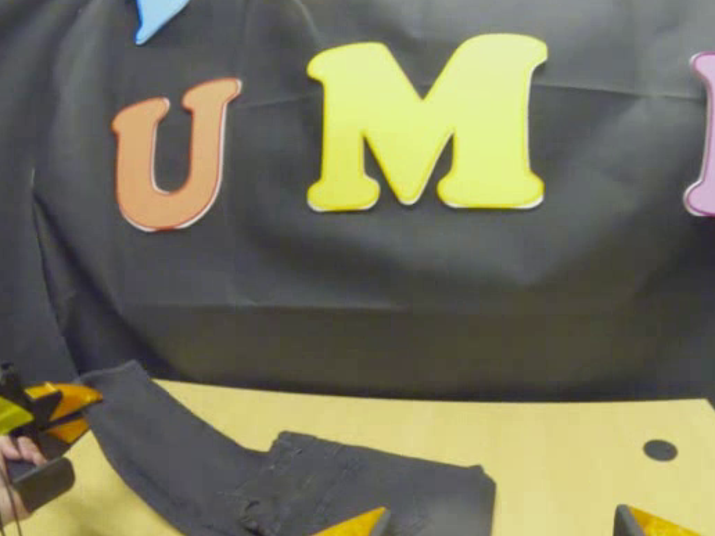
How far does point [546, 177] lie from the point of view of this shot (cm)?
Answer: Somewhere near 61.2 centimetres.
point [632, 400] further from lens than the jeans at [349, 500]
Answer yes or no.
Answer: yes
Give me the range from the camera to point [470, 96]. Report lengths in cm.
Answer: Estimated at 62.4 centimetres.
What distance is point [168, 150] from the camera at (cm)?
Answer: It's 81.1 centimetres away.
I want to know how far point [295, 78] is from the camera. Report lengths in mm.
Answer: About 717 millimetres.
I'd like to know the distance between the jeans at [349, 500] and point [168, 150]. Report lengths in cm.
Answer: That's roughly 76.6 centimetres.
